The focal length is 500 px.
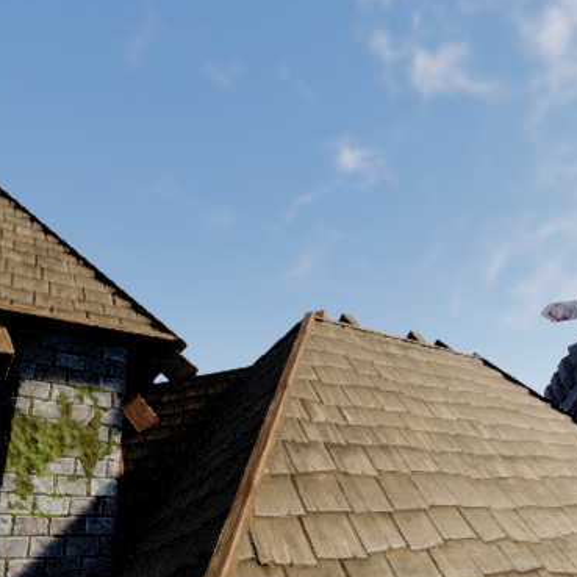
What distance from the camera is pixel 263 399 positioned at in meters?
4.46

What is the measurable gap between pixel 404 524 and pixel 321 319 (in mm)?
3107

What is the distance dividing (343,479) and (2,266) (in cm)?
457

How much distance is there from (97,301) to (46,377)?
3.54 ft

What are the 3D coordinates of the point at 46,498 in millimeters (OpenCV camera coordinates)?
(-2199, 1971, 4733)

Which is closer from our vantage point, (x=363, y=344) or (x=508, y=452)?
(x=508, y=452)

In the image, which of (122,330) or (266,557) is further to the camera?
(122,330)

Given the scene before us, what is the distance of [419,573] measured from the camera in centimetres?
258

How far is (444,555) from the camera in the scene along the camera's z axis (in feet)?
9.22

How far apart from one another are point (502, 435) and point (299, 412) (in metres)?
2.49

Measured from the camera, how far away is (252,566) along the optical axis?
90.6 inches

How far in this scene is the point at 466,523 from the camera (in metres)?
3.18

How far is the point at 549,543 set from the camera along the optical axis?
3.32m

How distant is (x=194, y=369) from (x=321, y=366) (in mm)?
1613

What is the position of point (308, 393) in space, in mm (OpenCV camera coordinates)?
(186, 892, 4088)

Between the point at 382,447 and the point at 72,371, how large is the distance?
3428 millimetres

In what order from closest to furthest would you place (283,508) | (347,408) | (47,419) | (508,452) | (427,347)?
1. (283,508)
2. (347,408)
3. (508,452)
4. (47,419)
5. (427,347)

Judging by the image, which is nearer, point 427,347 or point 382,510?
point 382,510

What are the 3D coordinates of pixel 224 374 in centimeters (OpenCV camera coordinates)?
(-84, 124, 698)

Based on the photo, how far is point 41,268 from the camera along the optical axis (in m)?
6.34

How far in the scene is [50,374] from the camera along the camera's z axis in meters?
5.38

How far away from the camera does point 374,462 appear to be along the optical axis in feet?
11.5

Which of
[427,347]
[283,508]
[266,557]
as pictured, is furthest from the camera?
[427,347]
